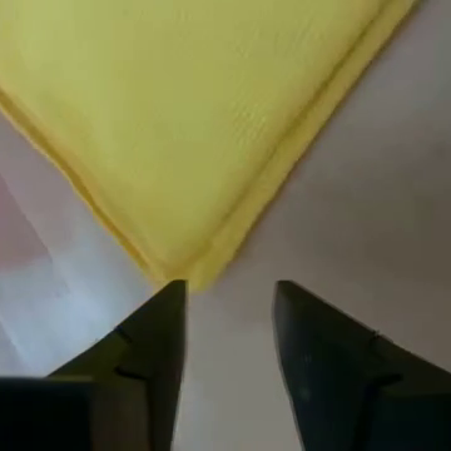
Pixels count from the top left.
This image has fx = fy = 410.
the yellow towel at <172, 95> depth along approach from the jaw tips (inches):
1.6
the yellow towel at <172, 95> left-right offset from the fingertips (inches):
left by 0.7
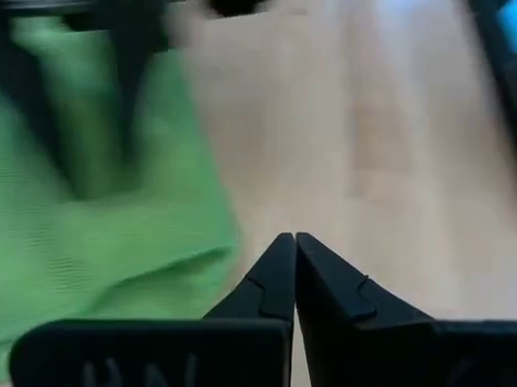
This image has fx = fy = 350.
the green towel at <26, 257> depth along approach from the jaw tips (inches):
1.4
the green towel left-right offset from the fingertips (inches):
left by 4.3
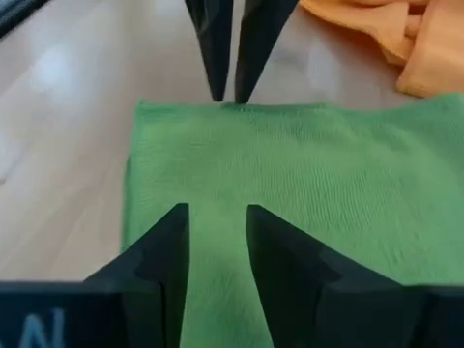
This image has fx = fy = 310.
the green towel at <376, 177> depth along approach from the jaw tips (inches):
2.0
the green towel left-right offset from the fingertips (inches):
right by 3.3
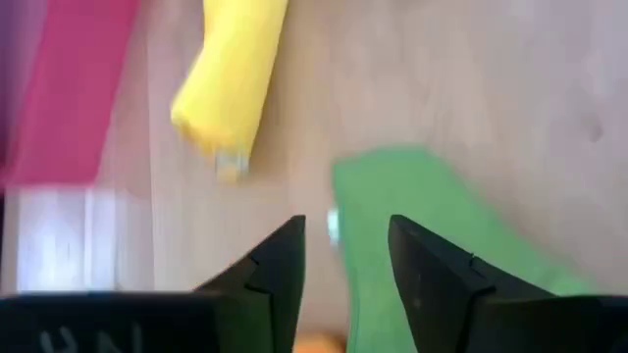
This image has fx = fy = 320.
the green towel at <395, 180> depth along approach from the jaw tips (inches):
3.7
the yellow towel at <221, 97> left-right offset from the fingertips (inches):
left by 2.9
